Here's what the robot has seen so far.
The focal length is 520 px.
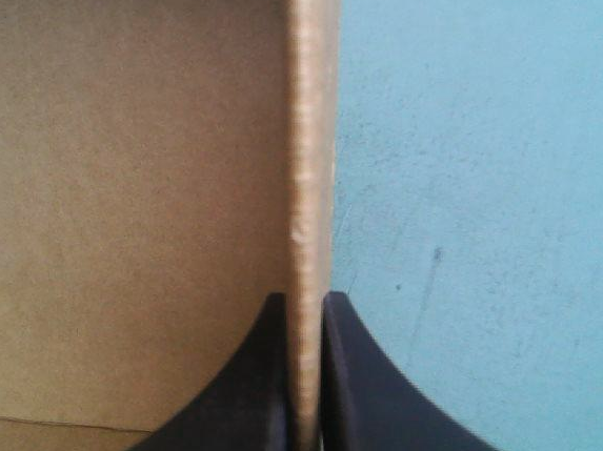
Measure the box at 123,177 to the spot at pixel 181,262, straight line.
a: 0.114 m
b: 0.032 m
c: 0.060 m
b
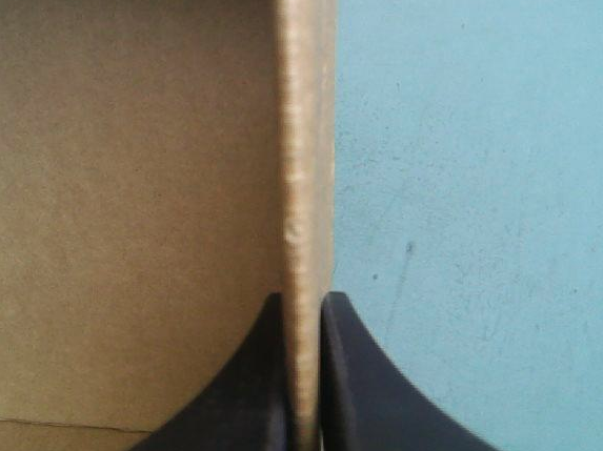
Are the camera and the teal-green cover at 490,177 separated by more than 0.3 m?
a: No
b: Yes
b
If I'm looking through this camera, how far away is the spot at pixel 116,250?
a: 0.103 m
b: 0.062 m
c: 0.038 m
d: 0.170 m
d
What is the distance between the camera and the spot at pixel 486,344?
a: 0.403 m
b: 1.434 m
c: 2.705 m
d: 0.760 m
a
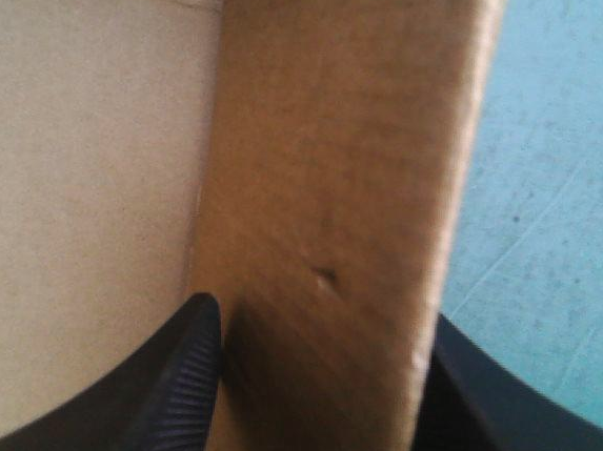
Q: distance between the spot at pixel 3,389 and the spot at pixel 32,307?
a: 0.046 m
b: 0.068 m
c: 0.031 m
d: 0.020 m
c
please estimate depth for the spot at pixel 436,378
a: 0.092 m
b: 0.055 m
a
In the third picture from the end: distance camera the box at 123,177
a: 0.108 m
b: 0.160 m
b
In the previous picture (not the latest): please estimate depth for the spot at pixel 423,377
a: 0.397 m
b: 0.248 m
a
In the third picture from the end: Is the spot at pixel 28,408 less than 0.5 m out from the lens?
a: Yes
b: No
a
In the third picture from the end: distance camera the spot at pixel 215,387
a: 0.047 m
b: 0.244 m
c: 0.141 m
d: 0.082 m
d
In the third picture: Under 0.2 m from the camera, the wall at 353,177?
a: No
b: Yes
b
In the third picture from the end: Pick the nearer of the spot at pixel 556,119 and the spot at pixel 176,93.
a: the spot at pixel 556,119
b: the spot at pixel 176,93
b
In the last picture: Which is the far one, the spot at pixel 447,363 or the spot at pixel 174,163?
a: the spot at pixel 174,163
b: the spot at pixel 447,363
a
